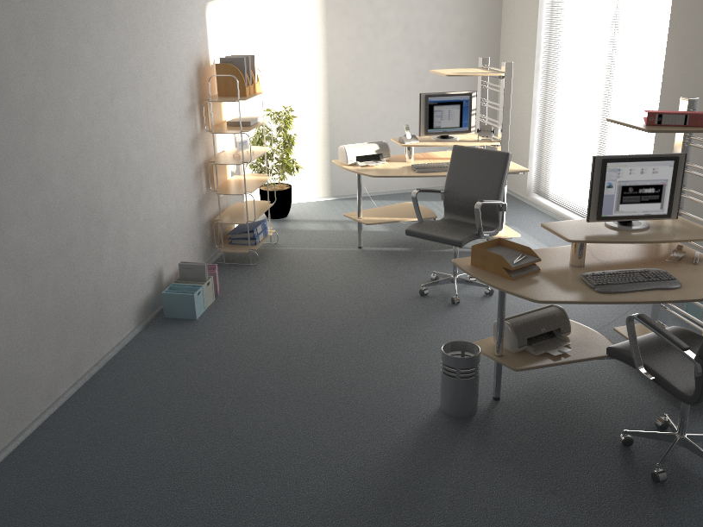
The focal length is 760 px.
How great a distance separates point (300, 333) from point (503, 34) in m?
4.72

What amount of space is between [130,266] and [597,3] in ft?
14.9

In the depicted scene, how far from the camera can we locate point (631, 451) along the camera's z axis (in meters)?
3.82

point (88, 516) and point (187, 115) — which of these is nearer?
point (88, 516)

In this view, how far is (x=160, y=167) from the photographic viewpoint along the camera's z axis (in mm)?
5546

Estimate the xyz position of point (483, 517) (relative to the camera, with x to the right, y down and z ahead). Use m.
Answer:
(0.58, 1.13, 3.36)

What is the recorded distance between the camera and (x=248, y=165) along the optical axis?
8.09m

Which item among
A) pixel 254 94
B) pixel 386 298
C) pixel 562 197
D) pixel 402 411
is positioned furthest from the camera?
pixel 562 197

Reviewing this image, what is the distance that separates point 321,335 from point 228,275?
1.42 metres

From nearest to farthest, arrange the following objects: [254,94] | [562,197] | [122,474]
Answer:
[122,474] < [254,94] < [562,197]

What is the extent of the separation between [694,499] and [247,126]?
437cm

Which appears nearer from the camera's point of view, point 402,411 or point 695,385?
point 695,385

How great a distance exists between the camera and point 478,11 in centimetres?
822

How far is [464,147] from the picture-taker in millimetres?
5802

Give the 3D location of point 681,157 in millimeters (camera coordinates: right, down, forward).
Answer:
(1809, -581, 4221)

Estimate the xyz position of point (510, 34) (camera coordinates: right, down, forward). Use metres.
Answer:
(1.68, -2.42, 8.17)

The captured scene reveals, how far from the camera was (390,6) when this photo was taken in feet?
26.1

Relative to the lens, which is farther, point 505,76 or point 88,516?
point 505,76

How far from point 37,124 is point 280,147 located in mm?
3778

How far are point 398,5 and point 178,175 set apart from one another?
11.2 feet

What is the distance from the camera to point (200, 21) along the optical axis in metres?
6.15

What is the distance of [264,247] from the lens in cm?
694

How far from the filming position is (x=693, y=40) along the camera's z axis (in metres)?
5.52
